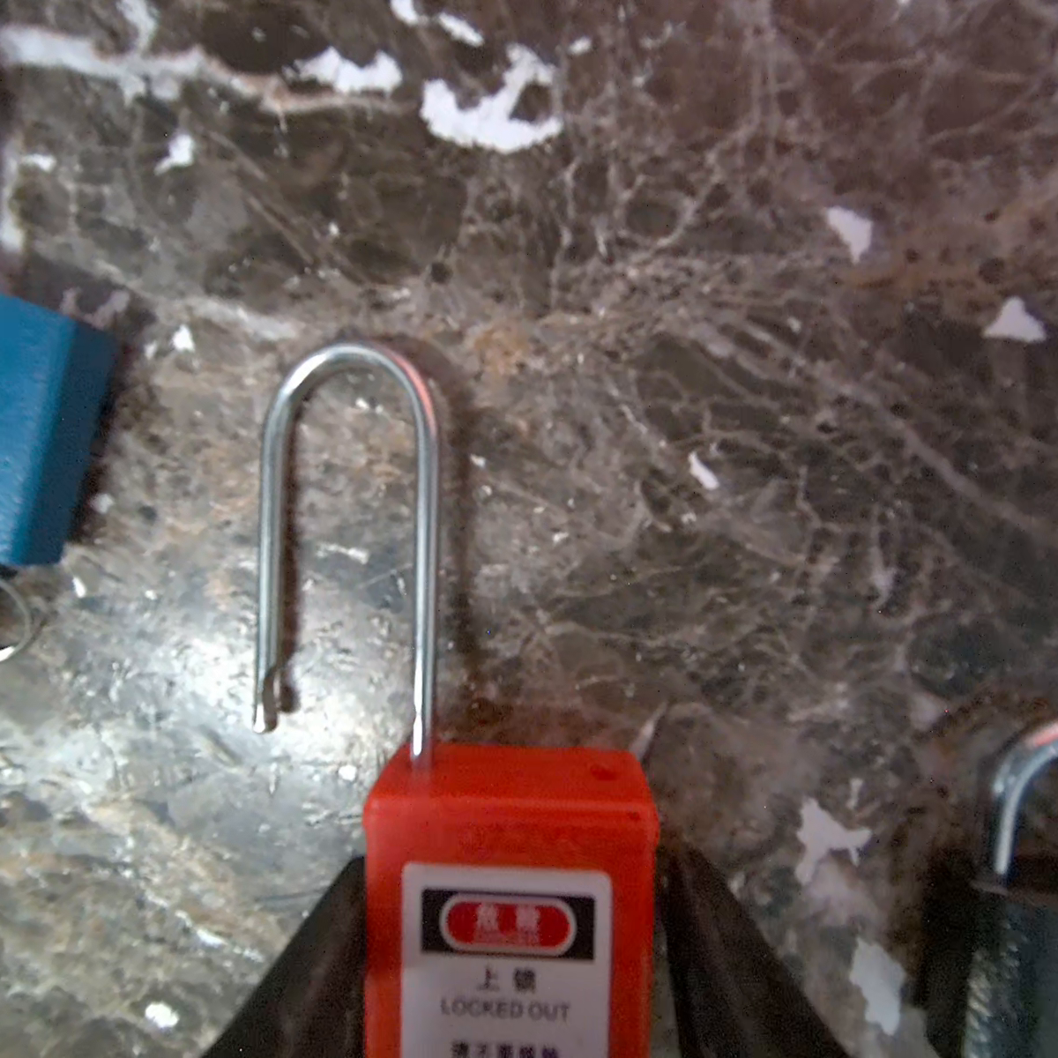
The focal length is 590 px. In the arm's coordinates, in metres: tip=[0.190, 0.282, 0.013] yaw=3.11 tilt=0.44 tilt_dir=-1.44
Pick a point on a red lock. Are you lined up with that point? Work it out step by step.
Red lock: at (512, 839)
Going straight down, the gripper lands at: (513, 888)
Error right in the image ≈ 0.001 m
Error up in the image ≈ 0.016 m
Image right, in the arm's axes = (cos(yaw), sin(yaw)) = (cos(3.11), sin(3.11)) = (-1.000, 0.032)
Image up, in the arm's axes = (-sin(yaw), cos(yaw)) = (-0.032, -1.000)
Move = error right * image right + error up * image up = 0.001 * (-1.000, 0.032) + 0.016 * (-0.032, -1.000) = (-0.002, -0.016) m
Goal = tip + move = (0.190, 0.282) + (-0.002, -0.016) = (0.188, 0.266) m
Length of the move = sqrt((-0.002)^2 + (-0.016)^2) = 0.016 m
Lined up (within 0.02 m)? 0.016 < 0.02, so yes
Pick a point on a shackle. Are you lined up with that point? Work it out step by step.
Shackle: at (347, 354)
Going straight down, the gripper lands at: (513, 888)
Error right in the image ≈ -0.025 m
Error up in the image ≈ 0.078 m
Image right, in the arm's axes = (cos(yaw), sin(yaw)) = (cos(3.11), sin(3.11)) = (-1.000, 0.032)
Image up, in the arm's axes = (-sin(yaw), cos(yaw)) = (-0.032, -1.000)
Move = error right * image right + error up * image up = -0.025 * (-1.000, 0.032) + 0.078 * (-0.032, -1.000) = (0.023, -0.079) m
Goal = tip + move = (0.190, 0.282) + (0.023, -0.079) = (0.213, 0.203) m
Length of the move = sqrt(0.023^2 + (-0.079)^2) = 0.082 m
Lined up (within 0.02 m)? 0.082 >= 0.02, so no
